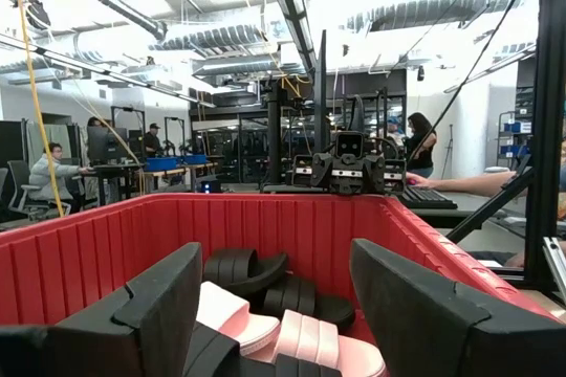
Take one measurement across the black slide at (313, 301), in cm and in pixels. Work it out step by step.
Physical span ≈ 13.7 cm
Endpoints: (266, 292), (353, 310)
Apparent span = √((353 - 266)² + (310 - 292)²) = 89 px
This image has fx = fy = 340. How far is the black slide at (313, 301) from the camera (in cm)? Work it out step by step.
Depth = focal length × physical span / apparent span = 340 × 13.7 / 89 = 52.3 cm
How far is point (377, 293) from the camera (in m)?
0.087
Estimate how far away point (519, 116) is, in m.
5.012
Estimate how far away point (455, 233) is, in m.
0.678
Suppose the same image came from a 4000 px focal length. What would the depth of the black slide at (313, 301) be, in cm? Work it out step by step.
Depth = focal length × physical span / apparent span = 4000 × 13.7 / 89 = 615.7 cm
